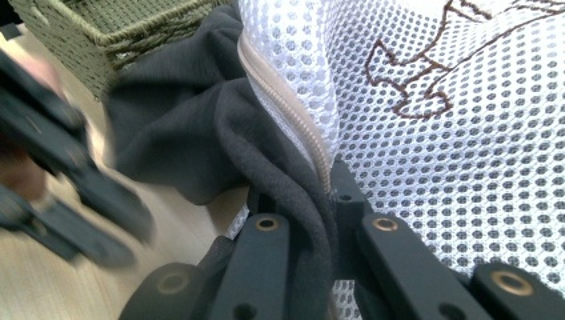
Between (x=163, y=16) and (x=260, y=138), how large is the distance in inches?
6.03

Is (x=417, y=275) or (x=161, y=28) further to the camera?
(x=161, y=28)

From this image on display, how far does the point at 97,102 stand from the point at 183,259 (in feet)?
0.726

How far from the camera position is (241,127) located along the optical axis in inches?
3.61

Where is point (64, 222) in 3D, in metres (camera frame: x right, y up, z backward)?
(-0.093, -0.027, -0.123)

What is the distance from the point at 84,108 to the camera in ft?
1.034

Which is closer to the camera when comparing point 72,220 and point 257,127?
point 257,127

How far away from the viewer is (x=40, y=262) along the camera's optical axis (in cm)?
21.7

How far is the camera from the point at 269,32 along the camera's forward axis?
0.086m

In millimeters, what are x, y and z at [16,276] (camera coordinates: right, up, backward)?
(-194, -86, -211)

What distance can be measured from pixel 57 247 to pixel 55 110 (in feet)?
0.199

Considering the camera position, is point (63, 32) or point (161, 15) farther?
point (63, 32)

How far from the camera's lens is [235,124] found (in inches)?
3.61

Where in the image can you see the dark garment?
(185, 134)

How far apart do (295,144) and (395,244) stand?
4.0cm

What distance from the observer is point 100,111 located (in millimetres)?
311

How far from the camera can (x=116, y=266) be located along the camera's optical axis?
0.386 feet

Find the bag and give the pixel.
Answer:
(467, 134)

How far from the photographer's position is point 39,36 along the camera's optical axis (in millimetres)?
388
